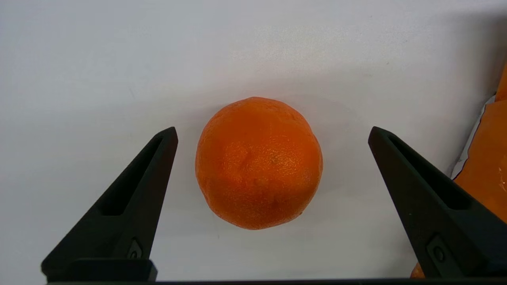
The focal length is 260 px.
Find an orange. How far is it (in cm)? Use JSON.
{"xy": [259, 154], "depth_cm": 11.8}
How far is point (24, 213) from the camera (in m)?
0.210
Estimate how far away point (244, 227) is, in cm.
13.6
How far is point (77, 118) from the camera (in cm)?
18.9
